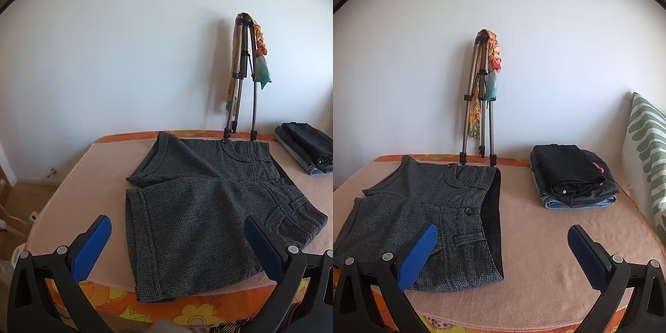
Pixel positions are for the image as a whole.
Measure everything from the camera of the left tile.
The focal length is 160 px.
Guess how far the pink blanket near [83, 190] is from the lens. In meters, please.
I'd estimate 0.398 meters.
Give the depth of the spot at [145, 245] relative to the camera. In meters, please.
0.243 meters or so.
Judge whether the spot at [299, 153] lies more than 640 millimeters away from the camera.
No
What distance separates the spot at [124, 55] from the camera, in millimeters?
It's 504 millimeters away.
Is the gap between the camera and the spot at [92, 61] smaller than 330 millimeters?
No
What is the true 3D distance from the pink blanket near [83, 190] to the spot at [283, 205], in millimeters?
Around 499 millimeters, point to point.
